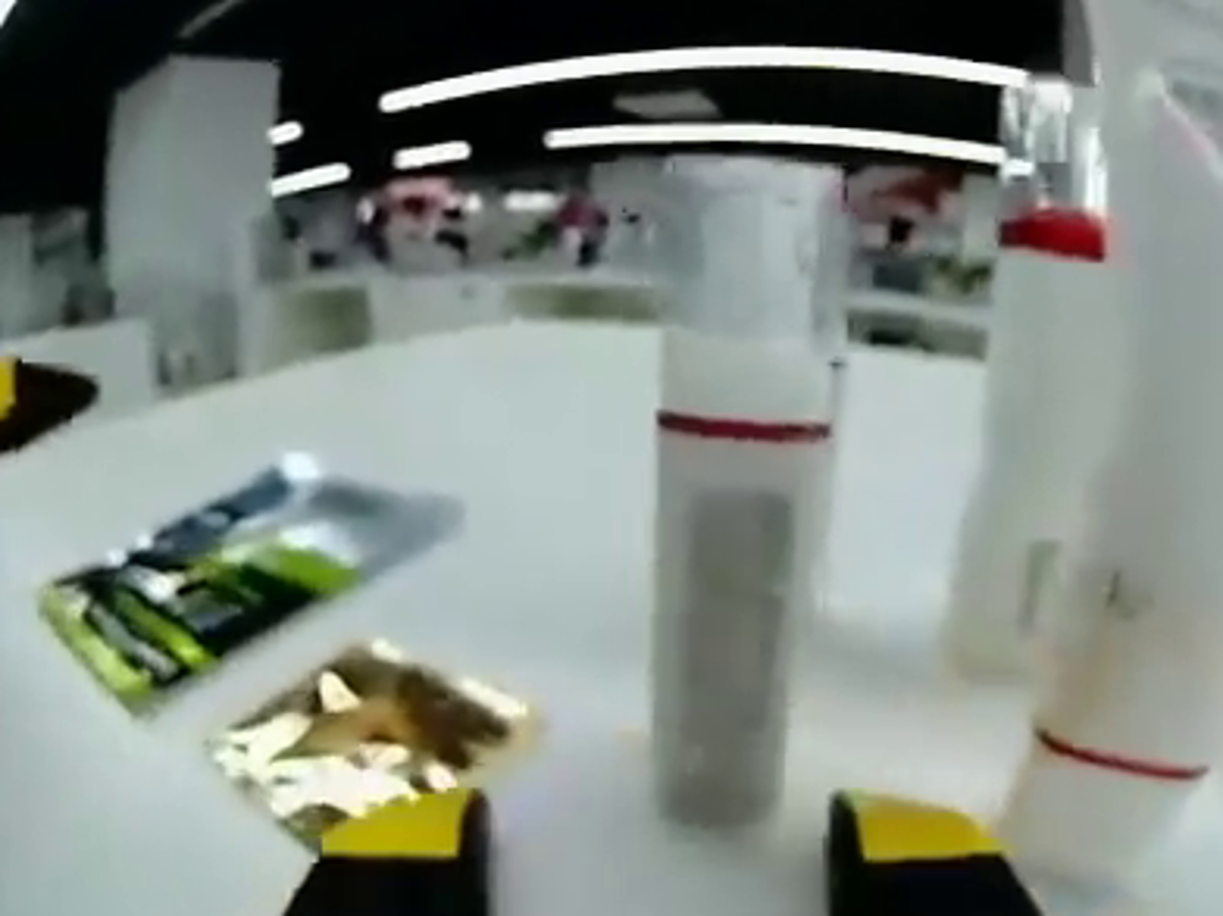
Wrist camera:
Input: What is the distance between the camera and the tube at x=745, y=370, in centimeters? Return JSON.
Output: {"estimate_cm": 9.9}
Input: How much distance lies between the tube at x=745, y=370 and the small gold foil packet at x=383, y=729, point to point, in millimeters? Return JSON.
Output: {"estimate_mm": 125}
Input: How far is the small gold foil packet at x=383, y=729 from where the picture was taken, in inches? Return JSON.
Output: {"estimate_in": 5.9}
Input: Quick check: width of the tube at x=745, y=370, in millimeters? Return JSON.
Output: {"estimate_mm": 26}
